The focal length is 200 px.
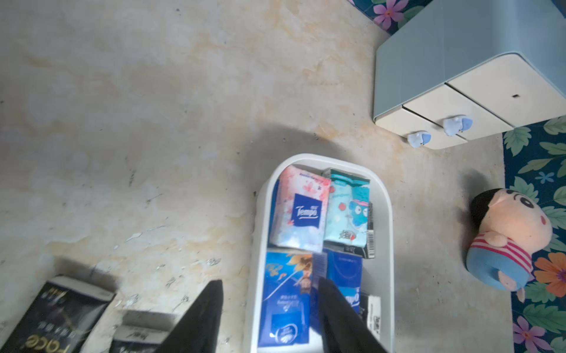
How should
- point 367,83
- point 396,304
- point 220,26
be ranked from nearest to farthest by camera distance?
point 220,26 < point 396,304 < point 367,83

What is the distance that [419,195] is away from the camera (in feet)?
1.199

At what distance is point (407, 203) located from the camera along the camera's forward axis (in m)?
0.350

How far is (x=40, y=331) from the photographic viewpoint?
14.4cm

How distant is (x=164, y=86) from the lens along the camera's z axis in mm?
221

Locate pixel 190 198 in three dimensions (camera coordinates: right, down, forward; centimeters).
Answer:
(-9.1, 2.2, 21.6)

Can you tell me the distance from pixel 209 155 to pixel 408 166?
1.153ft

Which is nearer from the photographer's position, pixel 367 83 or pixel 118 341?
pixel 118 341

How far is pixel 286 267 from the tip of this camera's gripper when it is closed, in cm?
8.9

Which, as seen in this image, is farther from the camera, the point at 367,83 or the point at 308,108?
the point at 367,83

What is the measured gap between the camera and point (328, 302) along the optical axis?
80 millimetres

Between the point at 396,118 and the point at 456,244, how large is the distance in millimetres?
281

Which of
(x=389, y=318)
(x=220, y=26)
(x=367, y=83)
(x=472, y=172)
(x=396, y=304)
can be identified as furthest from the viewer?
(x=472, y=172)

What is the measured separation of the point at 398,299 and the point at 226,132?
1.155ft

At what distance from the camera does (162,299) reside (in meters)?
0.194

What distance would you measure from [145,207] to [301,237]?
0.158m

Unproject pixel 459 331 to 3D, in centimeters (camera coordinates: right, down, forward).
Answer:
(33.9, 26.4, 36.0)

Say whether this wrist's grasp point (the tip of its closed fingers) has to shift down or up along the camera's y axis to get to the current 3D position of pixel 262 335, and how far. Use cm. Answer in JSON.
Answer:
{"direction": "down", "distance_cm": 7.2}

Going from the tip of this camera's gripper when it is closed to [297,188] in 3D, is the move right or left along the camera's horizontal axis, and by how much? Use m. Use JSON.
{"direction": "right", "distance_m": 0.022}

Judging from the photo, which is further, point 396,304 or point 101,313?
point 396,304

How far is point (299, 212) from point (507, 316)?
0.593 metres

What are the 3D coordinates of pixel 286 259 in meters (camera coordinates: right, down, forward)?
(0.011, 0.071, 0.181)

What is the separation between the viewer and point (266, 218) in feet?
0.580

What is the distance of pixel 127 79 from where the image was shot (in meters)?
0.208

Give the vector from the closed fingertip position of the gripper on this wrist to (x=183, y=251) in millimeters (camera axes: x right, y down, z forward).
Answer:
(-95, 22, 112)

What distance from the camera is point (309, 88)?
0.981 ft

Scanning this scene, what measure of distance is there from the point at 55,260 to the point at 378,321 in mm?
308
